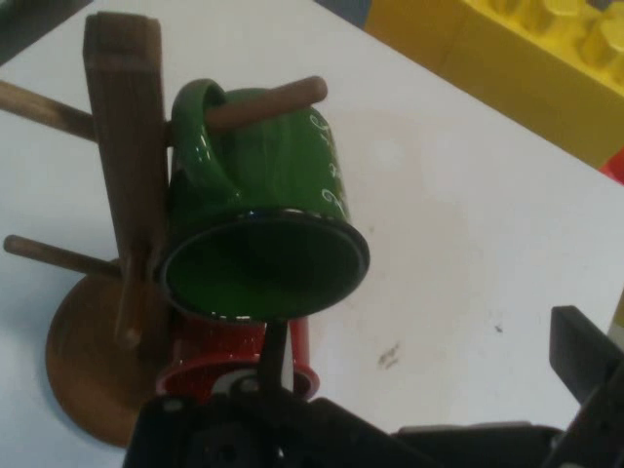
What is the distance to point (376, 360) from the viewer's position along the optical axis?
478 millimetres

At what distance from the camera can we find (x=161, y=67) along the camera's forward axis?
0.183 m

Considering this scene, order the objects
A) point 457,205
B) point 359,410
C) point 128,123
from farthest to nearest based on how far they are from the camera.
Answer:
point 457,205 > point 359,410 > point 128,123

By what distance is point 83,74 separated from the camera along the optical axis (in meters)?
0.561

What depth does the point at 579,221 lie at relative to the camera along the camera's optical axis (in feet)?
1.914

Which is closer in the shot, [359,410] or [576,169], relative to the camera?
[359,410]

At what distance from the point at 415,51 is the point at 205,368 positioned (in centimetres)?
73.3

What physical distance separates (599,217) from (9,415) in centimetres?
54.4

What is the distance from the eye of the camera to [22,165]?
50.6 centimetres

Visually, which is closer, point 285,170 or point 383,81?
point 285,170

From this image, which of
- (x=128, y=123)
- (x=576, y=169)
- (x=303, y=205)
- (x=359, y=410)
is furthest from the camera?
(x=576, y=169)

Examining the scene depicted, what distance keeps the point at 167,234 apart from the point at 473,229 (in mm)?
385

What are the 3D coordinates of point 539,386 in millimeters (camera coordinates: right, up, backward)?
(187, -127, -492)

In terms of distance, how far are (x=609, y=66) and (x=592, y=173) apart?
31.8 cm

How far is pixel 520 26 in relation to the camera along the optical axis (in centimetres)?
86.7

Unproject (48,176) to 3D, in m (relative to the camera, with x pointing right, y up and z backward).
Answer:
(-0.224, 0.048, -0.505)

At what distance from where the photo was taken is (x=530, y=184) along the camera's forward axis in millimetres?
595

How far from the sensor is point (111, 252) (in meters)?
0.483

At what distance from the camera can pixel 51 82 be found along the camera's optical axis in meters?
0.550

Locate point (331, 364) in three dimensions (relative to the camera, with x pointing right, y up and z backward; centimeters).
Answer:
(1.5, -10.5, -47.0)

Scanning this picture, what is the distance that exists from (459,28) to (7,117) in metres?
0.656

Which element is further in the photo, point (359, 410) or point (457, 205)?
point (457, 205)

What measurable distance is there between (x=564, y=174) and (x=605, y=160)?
38.8 centimetres
